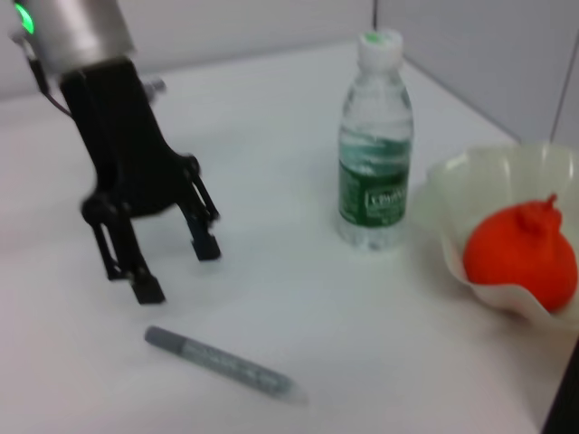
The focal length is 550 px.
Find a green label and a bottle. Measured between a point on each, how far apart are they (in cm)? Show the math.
Green label: at (373, 201), depth ≈ 44.7 cm
Bottle: at (376, 128), depth ≈ 41.6 cm
Difference across the image ≈ 5.4 cm
Depth difference = 44.7 − 41.6 = 3.1 cm
Straight-line distance = √(difference across the image² + depth difference²) = √(5.4² + 3.1²) = 6.2 cm
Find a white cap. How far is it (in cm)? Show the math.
Pixel: (381, 49)
Opposite edges: (358, 50), (403, 50)
Size in pixels = 403 − 358 = 45 px
Physical size ≈ 3.1 cm
Depth = focal length × physical size / size in pixels = 550 × 3.1 / 45 = 37.9 cm
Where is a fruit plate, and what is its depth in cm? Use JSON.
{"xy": [485, 180], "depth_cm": 50.7}
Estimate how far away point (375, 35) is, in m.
0.393
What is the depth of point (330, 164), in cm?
59.7
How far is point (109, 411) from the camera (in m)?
0.366
